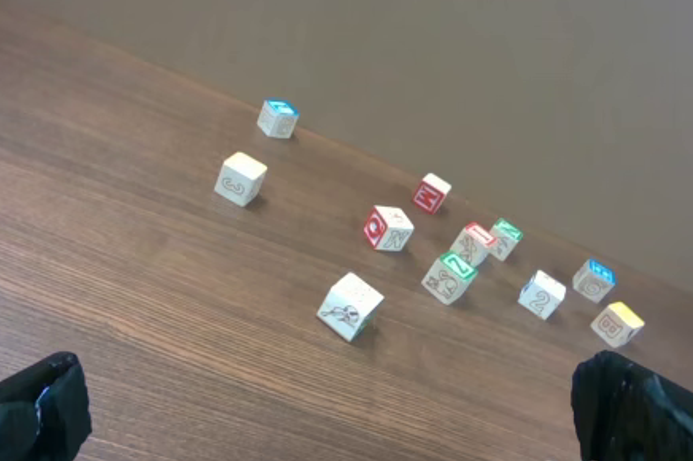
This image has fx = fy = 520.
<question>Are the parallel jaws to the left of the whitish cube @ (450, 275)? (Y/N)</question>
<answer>Y</answer>
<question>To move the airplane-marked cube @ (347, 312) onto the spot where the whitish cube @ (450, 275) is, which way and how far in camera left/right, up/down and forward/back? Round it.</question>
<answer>Right 9 cm; up 1 cm; forward 9 cm</answer>
